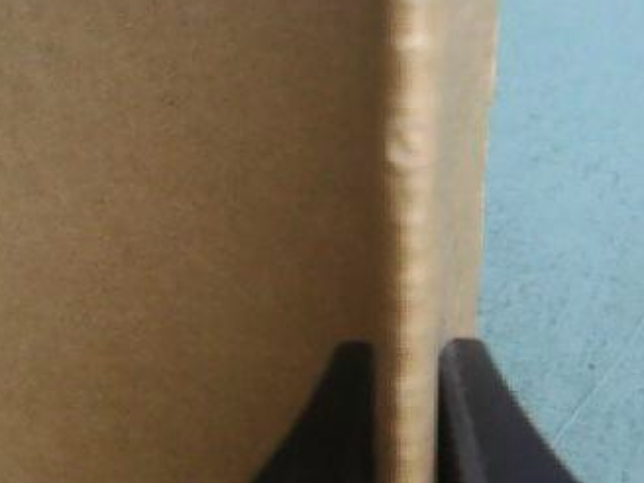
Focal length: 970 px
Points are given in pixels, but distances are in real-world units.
point column 621, row 114 to point column 535, row 389 straight line: 11.0 centimetres
point column 236, row 81 to point column 53, row 434 straight line: 7.8 centimetres
point column 73, row 14 to point column 26, row 446 straight line: 8.3 centimetres
